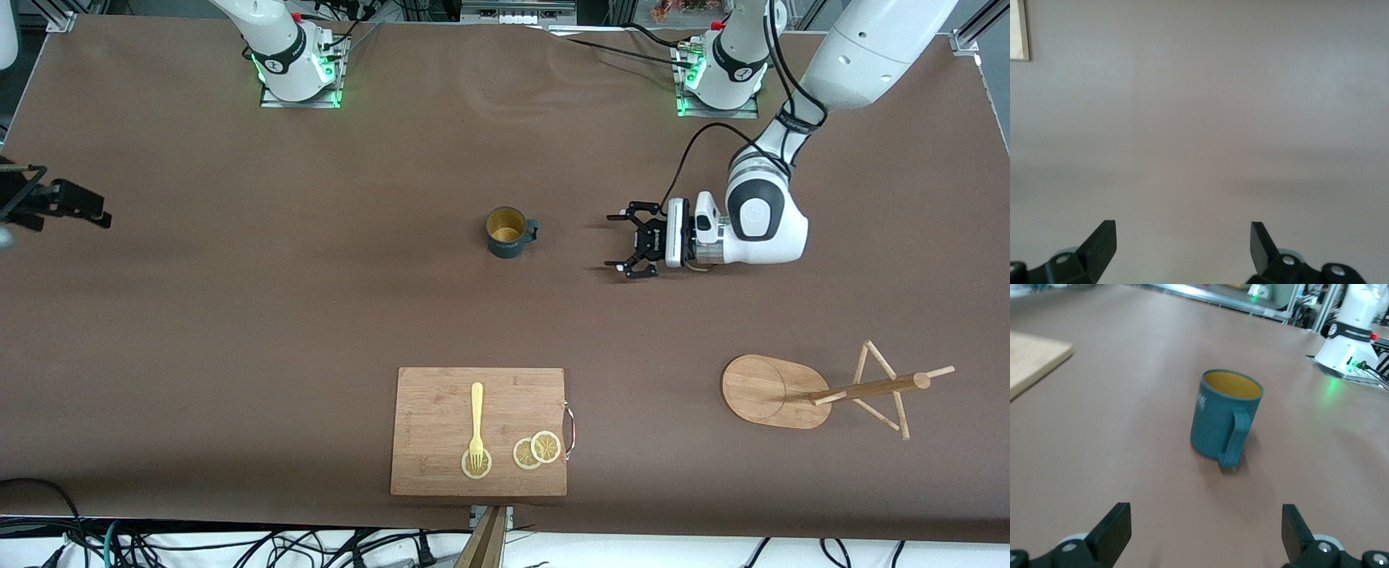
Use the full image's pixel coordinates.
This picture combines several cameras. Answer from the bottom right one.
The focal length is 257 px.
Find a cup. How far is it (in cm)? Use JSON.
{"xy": [1225, 419], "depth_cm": 29.9}
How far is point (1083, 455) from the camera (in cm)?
28.8
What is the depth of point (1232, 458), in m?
0.303
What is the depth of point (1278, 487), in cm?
31.9
